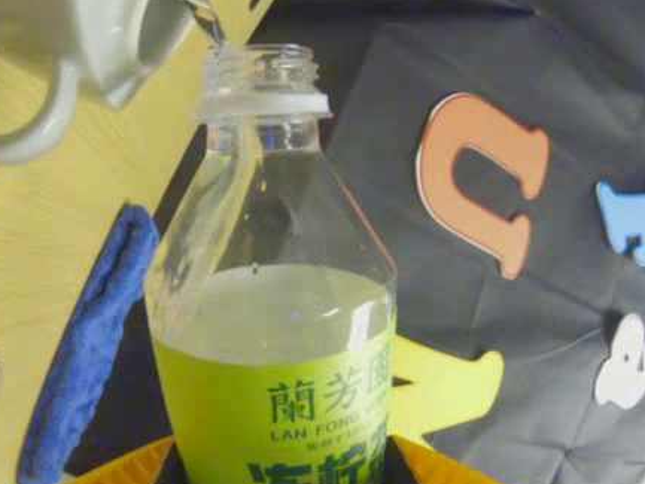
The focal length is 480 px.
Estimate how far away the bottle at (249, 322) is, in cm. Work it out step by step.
Physical size ≈ 5.4 cm
Edge pixels: (150, 320), (394, 326)
Apparent size = √((394 - 150)² + (326 - 320)²) = 244 px
Depth = focal length · physical size / apparent size = 480 · 5.4 / 244 = 10.6 cm
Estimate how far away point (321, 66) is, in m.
0.773
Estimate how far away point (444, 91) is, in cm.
84.8
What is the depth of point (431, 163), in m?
0.817
